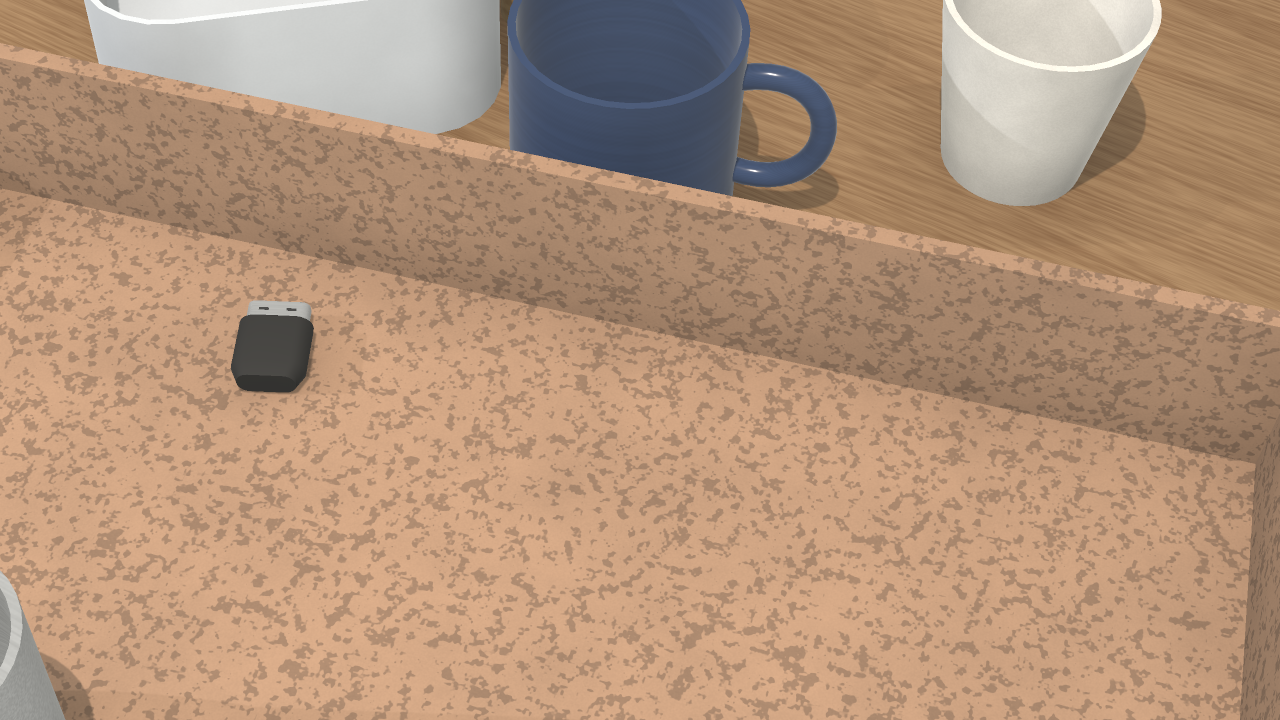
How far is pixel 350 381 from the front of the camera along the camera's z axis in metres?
0.701

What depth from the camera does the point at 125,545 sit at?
65.3 centimetres

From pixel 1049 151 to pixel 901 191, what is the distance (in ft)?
0.209

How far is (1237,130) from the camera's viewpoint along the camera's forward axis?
2.654ft

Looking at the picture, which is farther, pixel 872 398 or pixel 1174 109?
pixel 1174 109

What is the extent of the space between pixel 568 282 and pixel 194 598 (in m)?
0.178

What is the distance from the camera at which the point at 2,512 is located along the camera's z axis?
2.162 feet

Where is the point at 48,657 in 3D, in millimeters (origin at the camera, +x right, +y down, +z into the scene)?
(-192, 96, 624)

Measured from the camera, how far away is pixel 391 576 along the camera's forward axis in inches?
25.55

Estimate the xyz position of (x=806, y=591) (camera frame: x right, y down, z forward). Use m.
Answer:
(0.056, 0.078, 0.652)

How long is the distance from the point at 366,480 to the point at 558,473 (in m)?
0.067

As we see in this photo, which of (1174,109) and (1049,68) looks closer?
(1049,68)

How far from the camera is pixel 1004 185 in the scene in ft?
2.512

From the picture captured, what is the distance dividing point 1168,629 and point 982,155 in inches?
8.18

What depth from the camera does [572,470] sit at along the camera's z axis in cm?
68.0

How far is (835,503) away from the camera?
67.5 cm

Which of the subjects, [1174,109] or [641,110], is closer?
[641,110]
